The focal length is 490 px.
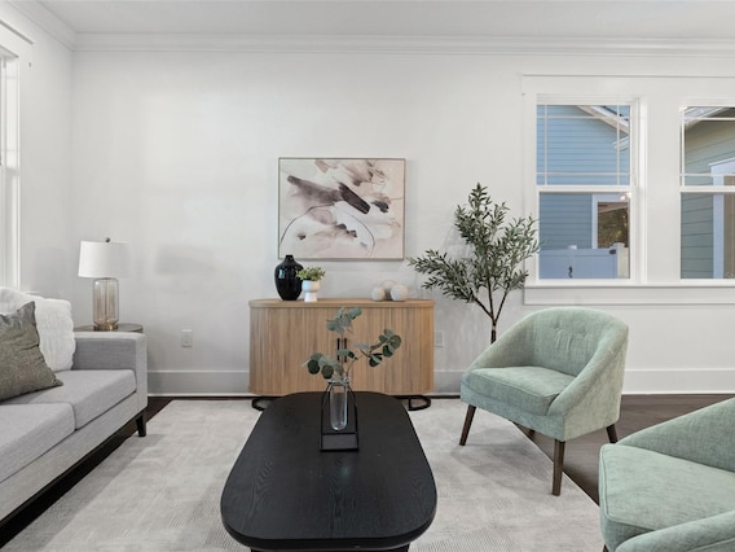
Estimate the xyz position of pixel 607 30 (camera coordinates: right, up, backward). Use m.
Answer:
(1.83, 1.88, -3.82)

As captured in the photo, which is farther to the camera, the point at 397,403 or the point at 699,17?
the point at 699,17

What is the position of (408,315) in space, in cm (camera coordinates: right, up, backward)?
(29, -28, -357)

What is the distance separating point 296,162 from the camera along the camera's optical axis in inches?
153

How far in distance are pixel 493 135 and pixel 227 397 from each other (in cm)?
296

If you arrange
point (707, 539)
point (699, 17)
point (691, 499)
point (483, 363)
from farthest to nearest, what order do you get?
point (699, 17) > point (483, 363) > point (691, 499) > point (707, 539)

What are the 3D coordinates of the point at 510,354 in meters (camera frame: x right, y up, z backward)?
(0.84, -0.46, -2.92)

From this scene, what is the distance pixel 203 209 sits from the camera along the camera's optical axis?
3897mm

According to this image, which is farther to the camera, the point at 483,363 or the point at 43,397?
the point at 483,363

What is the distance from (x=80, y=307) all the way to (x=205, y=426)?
161 cm

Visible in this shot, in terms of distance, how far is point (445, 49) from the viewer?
3938 millimetres

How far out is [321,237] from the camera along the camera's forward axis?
12.8 ft

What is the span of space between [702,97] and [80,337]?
4.90 m

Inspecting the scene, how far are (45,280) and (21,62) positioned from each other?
149 cm

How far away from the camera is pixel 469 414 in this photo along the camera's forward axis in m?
2.81

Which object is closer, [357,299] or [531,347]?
[531,347]

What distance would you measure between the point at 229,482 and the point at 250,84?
3231mm

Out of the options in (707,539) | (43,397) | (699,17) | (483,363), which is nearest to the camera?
(707,539)

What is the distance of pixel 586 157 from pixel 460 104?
1163 mm

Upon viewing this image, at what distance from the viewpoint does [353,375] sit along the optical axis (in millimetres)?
3524

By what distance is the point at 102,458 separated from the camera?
8.54 feet

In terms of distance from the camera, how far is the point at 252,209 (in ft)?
12.8

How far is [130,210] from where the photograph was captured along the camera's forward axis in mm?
3877
